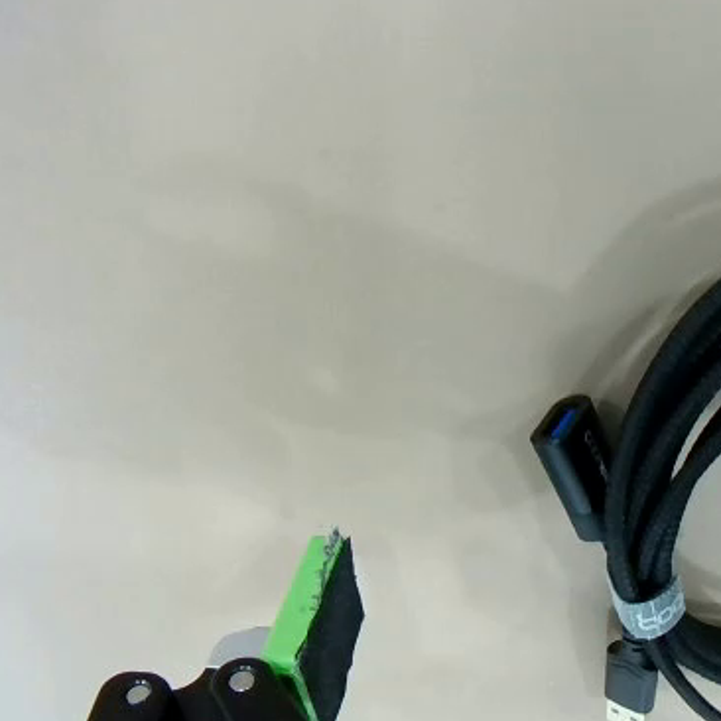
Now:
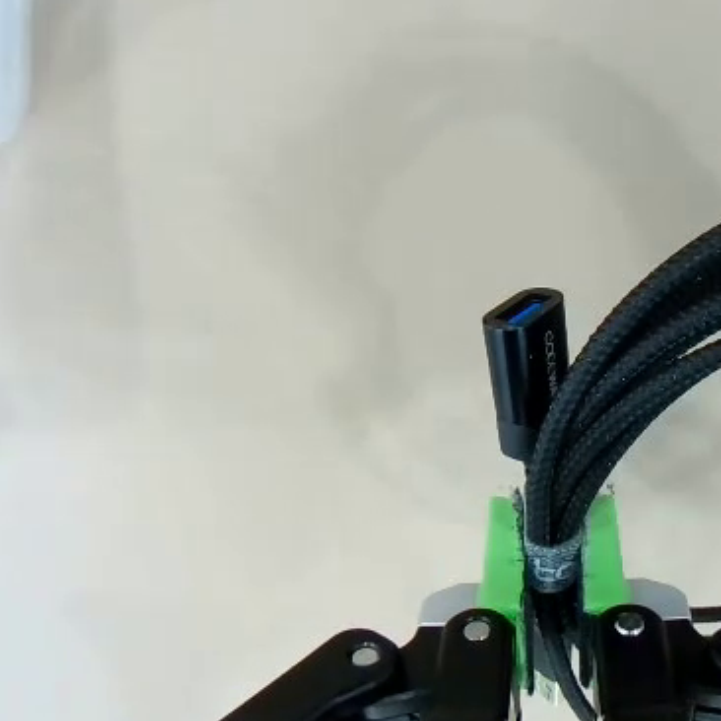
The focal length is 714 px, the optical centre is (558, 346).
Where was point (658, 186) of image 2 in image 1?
[621, 190]
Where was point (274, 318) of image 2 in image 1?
[108, 346]
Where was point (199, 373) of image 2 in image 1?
[29, 409]
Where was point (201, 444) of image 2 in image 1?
[39, 493]
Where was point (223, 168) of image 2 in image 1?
[47, 148]
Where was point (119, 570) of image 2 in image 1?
out of view
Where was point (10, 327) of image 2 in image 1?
out of view
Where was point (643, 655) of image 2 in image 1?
on the gripper
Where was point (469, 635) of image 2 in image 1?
on the gripper
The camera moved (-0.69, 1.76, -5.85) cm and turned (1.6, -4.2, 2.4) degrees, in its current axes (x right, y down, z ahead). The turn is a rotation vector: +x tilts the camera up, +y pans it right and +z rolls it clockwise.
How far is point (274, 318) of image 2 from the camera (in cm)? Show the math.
Same point in image 1: (108, 346)
Lens distortion: too large to triangulate
Estimated depth: about 21.5 cm
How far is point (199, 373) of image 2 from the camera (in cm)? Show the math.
Same point in image 1: (29, 409)
Lens distortion: too large to triangulate
Estimated depth: about 22.0 cm
